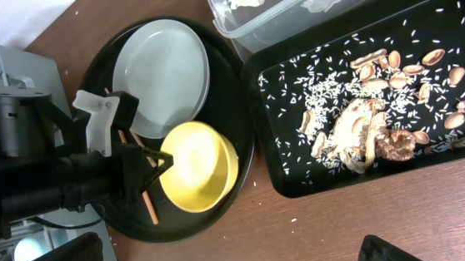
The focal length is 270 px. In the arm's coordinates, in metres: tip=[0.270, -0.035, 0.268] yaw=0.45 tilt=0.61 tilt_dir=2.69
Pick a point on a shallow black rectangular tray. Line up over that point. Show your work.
Shallow black rectangular tray: at (384, 19)
Where the gripper would land: (314, 184)
Offset right in the image ≈ 0.081 m
Offset up in the image ≈ 0.198 m
Image right, in the arm's axes = (cos(yaw), sin(yaw)) = (cos(0.45), sin(0.45)) = (0.900, 0.435)
Image up, in the arm's axes = (-sin(yaw), cos(yaw)) = (-0.435, 0.900)
Move = offset right * image right + offset up * image up = 0.081 * (0.900, 0.435) + 0.198 * (-0.435, 0.900) = (-0.013, 0.213) m
Target = tip + move = (0.270, -0.035) + (-0.013, 0.213) = (0.257, 0.178) m
Distance to move = sqrt((-0.013)^2 + 0.213^2) = 0.213 m
Already lined up (within 0.02 m)? 0.213 >= 0.02, so no
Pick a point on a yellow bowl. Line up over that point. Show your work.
Yellow bowl: at (199, 179)
Where the gripper would land: (314, 184)
Offset right in the image ≈ -0.165 m
Offset up in the image ≈ 0.000 m
Image right, in the arm's axes = (cos(yaw), sin(yaw)) = (cos(0.45), sin(0.45)) = (0.900, 0.435)
Image up, in the arm's axes = (-sin(yaw), cos(yaw)) = (-0.435, 0.900)
Move = offset right * image right + offset up * image up = -0.165 * (0.900, 0.435) + 0.000 * (-0.435, 0.900) = (-0.149, -0.072) m
Target = tip + move = (0.270, -0.035) + (-0.149, -0.072) = (0.121, -0.107) m
Distance to move = sqrt((-0.149)^2 + (-0.072)^2) = 0.165 m
Already lined up (within 0.02 m)? 0.165 >= 0.02, so no
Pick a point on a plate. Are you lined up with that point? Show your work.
Plate: at (162, 66)
Where the gripper would land: (314, 184)
Offset right in the image ≈ -0.240 m
Offset up in the image ≈ 0.182 m
Image right, in the arm's axes = (cos(yaw), sin(yaw)) = (cos(0.45), sin(0.45)) = (0.900, 0.435)
Image up, in the arm's axes = (-sin(yaw), cos(yaw)) = (-0.435, 0.900)
Move = offset right * image right + offset up * image up = -0.240 * (0.900, 0.435) + 0.182 * (-0.435, 0.900) = (-0.295, 0.059) m
Target = tip + move = (0.270, -0.035) + (-0.295, 0.059) = (-0.025, 0.024) m
Distance to move = sqrt((-0.295)^2 + 0.059^2) = 0.301 m
Lined up (within 0.02 m)? 0.301 >= 0.02, so no
